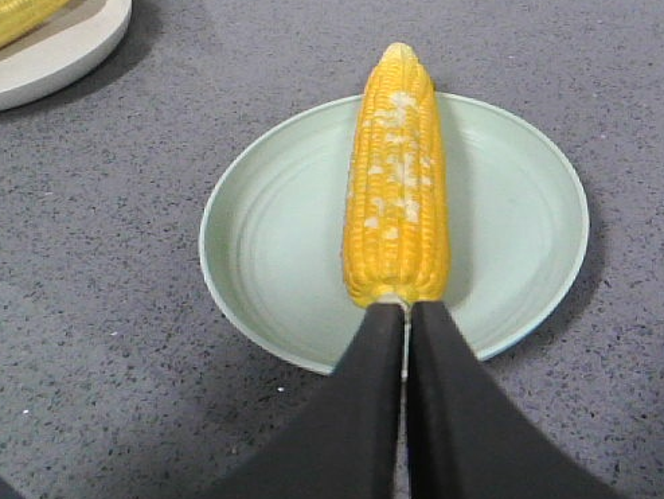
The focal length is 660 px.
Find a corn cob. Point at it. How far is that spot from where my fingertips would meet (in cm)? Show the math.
Where the fingertips would meet: pixel (409, 350), depth ≈ 12.0 cm
Corn cob: pixel (398, 182), depth ≈ 30.3 cm
Forward = object depth − fingertip depth = 30.3 − 12.0 = 18.3 cm
Right of the fingertips ≈ -0.5 cm
Down from the fingertips ≈ -3.1 cm
Straight-line distance = √(forward² + right² + down²) = √(18.3² + (-0.5)² + (-3.1)²) = 18.6 cm
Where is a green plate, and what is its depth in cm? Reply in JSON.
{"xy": [524, 219], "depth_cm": 33.5}
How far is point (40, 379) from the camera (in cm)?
29.8
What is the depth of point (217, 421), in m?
0.279
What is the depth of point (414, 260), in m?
0.289
